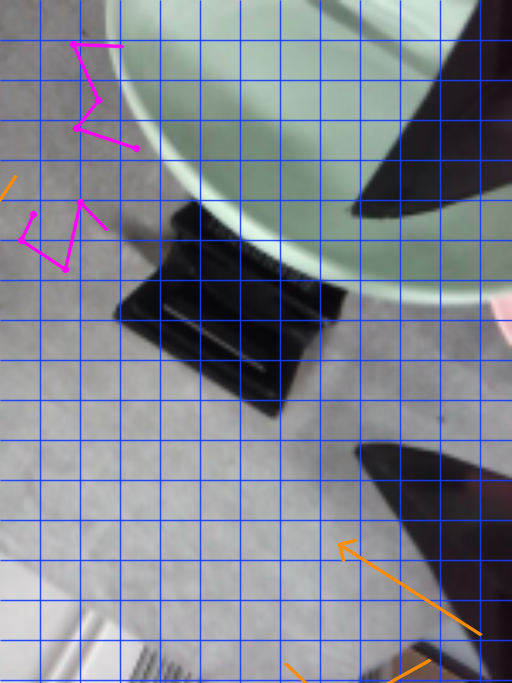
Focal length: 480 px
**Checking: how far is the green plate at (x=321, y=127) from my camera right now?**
Approximately 19.7 cm

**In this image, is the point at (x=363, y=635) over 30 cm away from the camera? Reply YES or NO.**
YES

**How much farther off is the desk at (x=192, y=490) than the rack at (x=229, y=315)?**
Approximately 13.3 cm

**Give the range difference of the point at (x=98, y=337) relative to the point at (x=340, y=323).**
Approximately 6.0 cm

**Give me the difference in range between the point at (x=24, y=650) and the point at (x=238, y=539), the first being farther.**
Approximately 61.5 cm

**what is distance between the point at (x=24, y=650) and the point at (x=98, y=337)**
Approximately 106.8 cm

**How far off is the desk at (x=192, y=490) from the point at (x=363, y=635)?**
Approximately 23.4 cm

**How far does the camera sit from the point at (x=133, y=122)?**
Approximately 30.9 cm

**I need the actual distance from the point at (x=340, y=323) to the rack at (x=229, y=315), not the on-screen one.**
Approximately 8.0 cm

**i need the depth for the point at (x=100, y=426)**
Approximately 44.7 cm

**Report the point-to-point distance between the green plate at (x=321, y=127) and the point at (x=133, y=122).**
Approximately 16.1 cm

